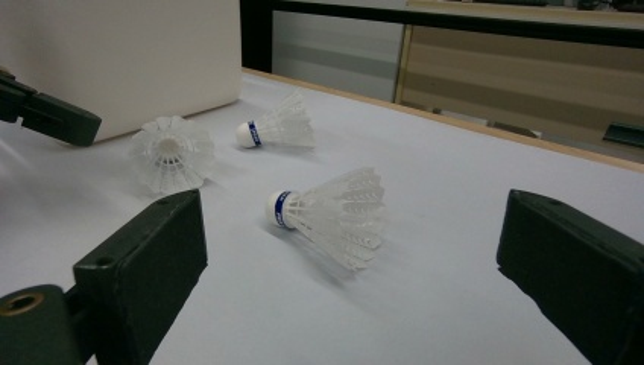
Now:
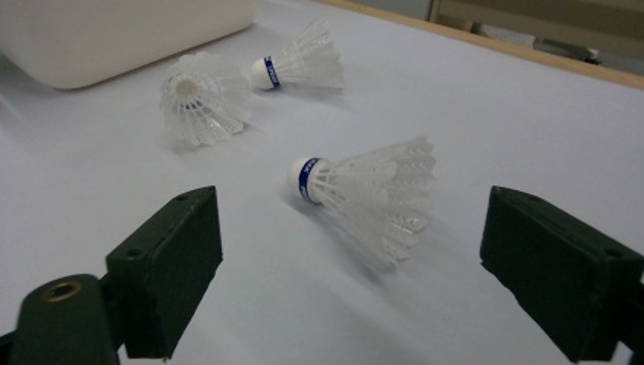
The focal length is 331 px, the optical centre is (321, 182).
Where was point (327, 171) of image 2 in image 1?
[297, 198]
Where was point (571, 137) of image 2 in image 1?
[501, 182]
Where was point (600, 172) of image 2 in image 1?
hidden
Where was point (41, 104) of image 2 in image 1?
[47, 156]
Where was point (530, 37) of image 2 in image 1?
[484, 120]
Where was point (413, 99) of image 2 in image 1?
[373, 155]
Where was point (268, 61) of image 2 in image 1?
[251, 124]
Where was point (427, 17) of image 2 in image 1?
[392, 101]
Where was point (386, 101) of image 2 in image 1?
[350, 156]
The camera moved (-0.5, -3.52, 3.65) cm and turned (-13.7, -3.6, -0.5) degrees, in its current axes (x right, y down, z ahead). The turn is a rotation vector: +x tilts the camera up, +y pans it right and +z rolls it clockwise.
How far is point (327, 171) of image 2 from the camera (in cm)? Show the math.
Same point in image 1: (297, 198)
Lens distortion: small
With the camera's turn undone = (297, 198) rotated by (13.7, 3.6, 0.5) degrees = (318, 118)
Disparity in y = 118 − 171 = -53 px
Pixels from centre = 118 − 182 = -64 px
Depth = (focal length × move down − pixels from centre × move ahead) / disparity = (331 × (-3.52) − (-64) × 3.65) / (-53) = (-1165.12 − (-233.6)) / (-53) = -931.52 / (-53) = 17.6 cm
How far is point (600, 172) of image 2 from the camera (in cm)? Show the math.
Same point in image 1: hidden, so can't triangulate
Depth by eye ≈ 22.2 cm
